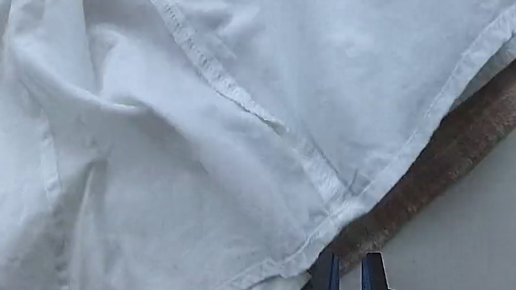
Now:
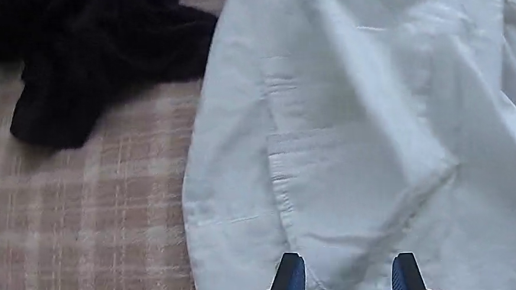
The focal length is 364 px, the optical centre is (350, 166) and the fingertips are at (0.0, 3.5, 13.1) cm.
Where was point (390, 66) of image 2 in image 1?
[0, 117]
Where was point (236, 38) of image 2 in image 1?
out of view
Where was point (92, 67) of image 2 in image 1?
out of view
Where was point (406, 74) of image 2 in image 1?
[20, 107]
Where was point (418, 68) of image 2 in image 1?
[21, 93]
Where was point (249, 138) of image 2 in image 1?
out of view
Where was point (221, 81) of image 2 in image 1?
out of view
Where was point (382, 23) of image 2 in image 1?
out of view
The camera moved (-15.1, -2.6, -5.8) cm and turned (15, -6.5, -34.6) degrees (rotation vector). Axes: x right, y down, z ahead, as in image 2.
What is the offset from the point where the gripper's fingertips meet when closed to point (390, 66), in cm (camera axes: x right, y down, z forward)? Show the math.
Match in image 1: (0, 117)
Lens distortion: too large to triangulate
Depth ~ 20.3 cm
Right of the camera = (x - centre x) * depth / focal length = (390 - 350) * 20.3 / 364 = 2.2 cm
Down from the camera = (y - centre y) * depth / focal length = (66 - 166) * 20.3 / 364 = -5.6 cm
From the fingertips = (right, down, depth) - fingertips = (2.2, -5.6, 20.3) - (0.0, 3.5, 13.1) = (2.2, -9.1, 7.2) cm
Between the fingers? no
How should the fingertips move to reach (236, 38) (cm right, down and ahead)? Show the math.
Match in image 1: out of view, so can't triangulate
Depth ~ 20.8 cm
Right of the camera ~ -7.1 cm
Down from the camera ~ -7.9 cm
From the fingertips = (right, down, depth) - fingertips = (-7.1, -7.9, 20.8) - (0.0, 3.5, 13.1) = (-7.1, -11.4, 7.7) cm
Between the fingers? no
